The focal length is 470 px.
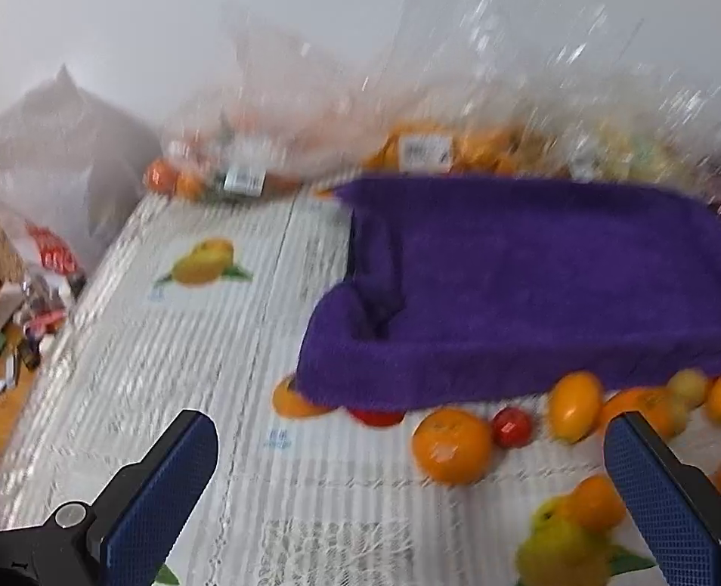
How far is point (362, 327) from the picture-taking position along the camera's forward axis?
0.28m

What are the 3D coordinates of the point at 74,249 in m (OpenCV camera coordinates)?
(-0.361, -0.051, 0.503)

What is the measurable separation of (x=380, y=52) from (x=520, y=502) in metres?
0.49

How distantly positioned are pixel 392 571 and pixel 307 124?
0.34 m

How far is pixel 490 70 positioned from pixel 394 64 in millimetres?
114

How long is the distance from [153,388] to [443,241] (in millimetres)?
255

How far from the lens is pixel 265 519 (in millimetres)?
221

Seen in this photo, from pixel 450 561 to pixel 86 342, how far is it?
300 millimetres

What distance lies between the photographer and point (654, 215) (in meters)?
0.39

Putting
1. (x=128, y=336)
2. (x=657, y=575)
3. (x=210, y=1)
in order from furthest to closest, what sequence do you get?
(x=210, y=1), (x=128, y=336), (x=657, y=575)

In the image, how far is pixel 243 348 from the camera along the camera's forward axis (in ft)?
1.03

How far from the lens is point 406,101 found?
0.37m

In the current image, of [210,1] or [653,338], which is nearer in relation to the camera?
[653,338]

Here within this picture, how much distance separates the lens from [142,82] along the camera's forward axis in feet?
1.74

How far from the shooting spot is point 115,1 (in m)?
0.45

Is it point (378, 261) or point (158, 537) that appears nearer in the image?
point (158, 537)

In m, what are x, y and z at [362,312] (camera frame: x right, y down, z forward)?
(0.001, 0.012, 0.292)

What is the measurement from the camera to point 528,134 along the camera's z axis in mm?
423

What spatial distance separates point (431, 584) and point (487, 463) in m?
0.07

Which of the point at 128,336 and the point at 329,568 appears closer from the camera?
the point at 329,568

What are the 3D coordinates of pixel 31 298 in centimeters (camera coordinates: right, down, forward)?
(-49.3, 1.1, 56.6)

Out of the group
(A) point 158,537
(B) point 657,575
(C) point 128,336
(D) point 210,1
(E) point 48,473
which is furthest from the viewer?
(D) point 210,1

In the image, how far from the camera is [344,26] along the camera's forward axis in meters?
0.48
